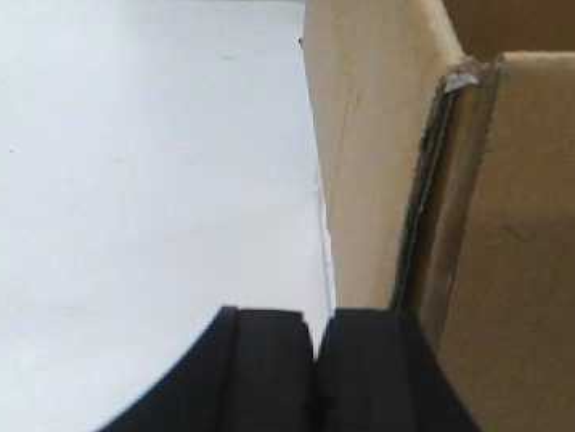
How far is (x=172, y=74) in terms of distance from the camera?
0.638 m

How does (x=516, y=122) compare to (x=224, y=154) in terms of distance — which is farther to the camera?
(x=224, y=154)

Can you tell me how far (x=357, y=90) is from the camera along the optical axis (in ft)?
0.810

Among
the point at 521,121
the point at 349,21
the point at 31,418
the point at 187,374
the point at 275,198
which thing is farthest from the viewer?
the point at 275,198

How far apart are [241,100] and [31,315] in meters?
0.249

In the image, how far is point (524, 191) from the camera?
0.505 feet

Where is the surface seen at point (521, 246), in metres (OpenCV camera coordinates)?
(0.048, 0.006, 0.163)

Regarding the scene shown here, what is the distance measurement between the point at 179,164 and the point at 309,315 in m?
0.166

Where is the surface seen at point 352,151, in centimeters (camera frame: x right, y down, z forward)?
(2.1, -2.0, 25.2)

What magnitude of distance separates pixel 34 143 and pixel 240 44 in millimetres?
207

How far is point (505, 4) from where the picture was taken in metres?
0.435

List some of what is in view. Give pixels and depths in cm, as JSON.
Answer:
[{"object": "white table", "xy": [45, 212], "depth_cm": 50.5}]

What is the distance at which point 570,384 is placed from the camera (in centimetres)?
19.4

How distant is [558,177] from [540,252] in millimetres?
18

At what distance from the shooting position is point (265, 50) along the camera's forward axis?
26.62 inches

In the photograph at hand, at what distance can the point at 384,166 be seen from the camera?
0.197m

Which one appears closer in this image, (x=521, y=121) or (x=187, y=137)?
(x=521, y=121)

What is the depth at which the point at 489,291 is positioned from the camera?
0.565 ft
